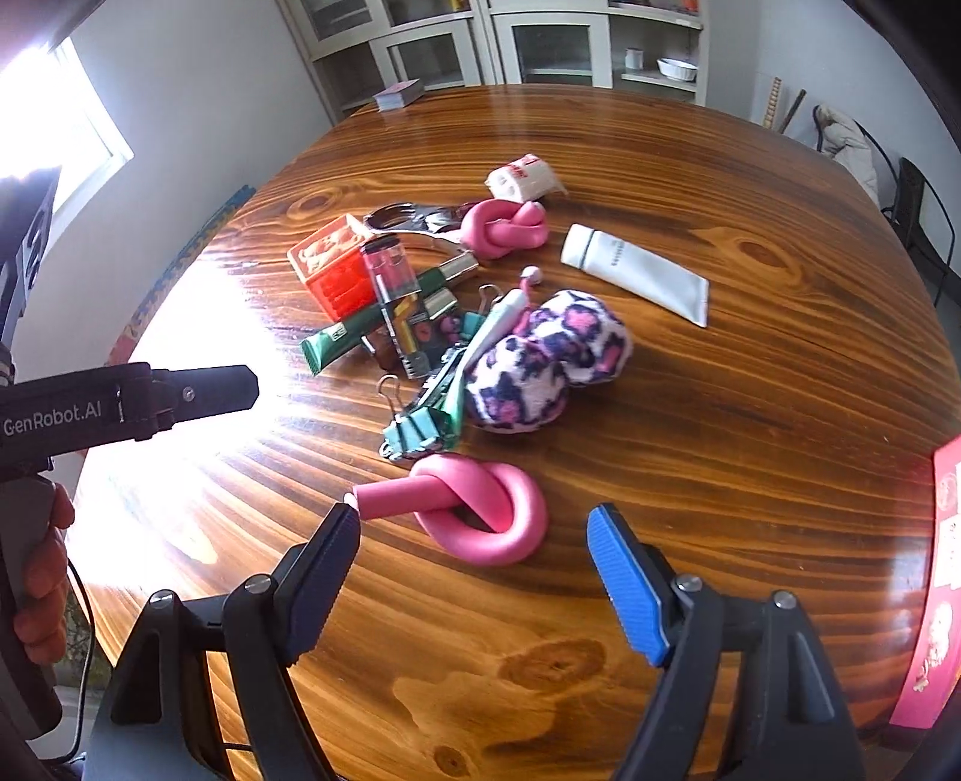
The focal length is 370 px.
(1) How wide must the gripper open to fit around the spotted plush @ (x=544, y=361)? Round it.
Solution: 4 cm
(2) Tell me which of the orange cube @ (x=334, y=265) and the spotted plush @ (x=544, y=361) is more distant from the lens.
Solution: the orange cube
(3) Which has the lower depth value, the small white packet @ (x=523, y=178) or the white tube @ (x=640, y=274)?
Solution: the white tube
